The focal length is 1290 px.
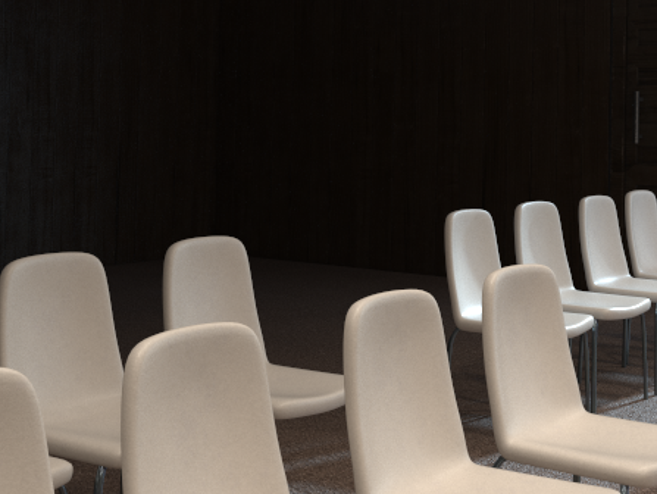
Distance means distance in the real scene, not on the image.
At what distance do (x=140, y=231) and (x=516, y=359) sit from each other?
25.4ft

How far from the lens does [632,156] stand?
916 cm

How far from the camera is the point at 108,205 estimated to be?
422 inches

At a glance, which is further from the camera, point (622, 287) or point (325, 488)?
point (622, 287)

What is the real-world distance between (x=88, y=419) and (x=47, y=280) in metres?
0.40

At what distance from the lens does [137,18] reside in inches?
423

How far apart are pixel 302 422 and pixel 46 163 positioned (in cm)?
521

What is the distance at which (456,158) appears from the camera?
10.1 metres

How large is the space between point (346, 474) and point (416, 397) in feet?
5.80

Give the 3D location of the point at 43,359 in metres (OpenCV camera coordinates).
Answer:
(-0.78, 0.30, 3.77)

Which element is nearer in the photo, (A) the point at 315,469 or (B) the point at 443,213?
(A) the point at 315,469

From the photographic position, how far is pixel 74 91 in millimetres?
10325

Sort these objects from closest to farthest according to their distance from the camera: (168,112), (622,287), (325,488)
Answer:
1. (325,488)
2. (622,287)
3. (168,112)

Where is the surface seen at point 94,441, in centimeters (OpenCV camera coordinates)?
(-58, 48, 343)

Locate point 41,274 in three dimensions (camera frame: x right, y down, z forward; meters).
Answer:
(-0.79, 0.07, 3.76)

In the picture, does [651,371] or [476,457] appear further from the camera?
[651,371]

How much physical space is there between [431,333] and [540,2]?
676 cm

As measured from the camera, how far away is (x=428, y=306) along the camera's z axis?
316cm

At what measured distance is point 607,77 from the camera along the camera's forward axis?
362 inches

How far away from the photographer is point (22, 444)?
7.42 ft

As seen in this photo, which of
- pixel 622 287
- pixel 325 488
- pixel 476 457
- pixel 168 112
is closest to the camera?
pixel 325 488

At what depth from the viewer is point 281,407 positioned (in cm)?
385

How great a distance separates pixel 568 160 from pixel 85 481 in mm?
5524
